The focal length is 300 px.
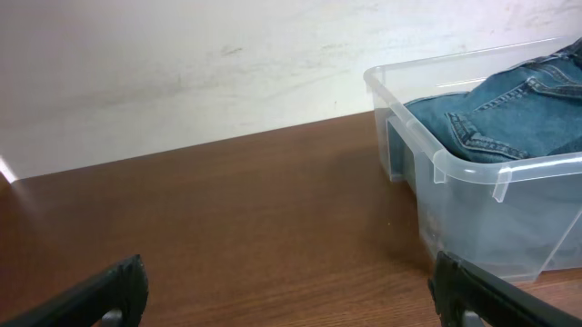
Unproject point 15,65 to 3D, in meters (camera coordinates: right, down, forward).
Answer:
(-0.502, -0.179, 0.531)

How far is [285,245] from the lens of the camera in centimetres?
34.0

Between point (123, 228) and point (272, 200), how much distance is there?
0.218 m

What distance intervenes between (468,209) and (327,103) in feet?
1.433

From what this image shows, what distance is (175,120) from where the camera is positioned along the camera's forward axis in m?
0.605

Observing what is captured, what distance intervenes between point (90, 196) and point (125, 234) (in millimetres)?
173

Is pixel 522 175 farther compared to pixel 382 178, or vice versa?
pixel 382 178

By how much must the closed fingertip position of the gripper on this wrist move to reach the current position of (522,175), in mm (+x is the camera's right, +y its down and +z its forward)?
(141, -27, 83)

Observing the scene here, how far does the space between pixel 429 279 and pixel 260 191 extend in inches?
9.94

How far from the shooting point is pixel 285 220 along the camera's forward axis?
37.9 cm

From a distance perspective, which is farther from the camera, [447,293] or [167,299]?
[167,299]

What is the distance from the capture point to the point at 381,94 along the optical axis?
1.111 ft

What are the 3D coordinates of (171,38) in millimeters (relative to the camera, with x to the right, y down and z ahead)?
(-219, -230, 535)

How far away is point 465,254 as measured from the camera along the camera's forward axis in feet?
0.801

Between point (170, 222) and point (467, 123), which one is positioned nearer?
point (467, 123)

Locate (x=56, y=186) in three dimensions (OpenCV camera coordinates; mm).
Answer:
(-460, 44, 572)

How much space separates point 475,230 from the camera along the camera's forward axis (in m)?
0.225

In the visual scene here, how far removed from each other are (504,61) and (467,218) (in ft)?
0.971

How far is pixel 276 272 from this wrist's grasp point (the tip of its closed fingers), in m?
0.229

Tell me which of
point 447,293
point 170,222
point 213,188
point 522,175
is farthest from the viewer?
point 213,188

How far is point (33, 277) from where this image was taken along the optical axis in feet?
1.194

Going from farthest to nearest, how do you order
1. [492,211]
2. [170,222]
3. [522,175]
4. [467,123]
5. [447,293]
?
[170,222] > [467,123] > [492,211] > [522,175] > [447,293]

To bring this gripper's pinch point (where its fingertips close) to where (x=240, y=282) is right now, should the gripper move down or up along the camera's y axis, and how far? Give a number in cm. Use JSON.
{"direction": "down", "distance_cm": 8.9}

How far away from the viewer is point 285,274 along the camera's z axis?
1.003 feet

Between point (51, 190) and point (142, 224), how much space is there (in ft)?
0.954

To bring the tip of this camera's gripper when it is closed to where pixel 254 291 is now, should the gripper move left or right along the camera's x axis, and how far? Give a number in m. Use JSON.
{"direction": "left", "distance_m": 0.037}

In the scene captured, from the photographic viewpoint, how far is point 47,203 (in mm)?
521
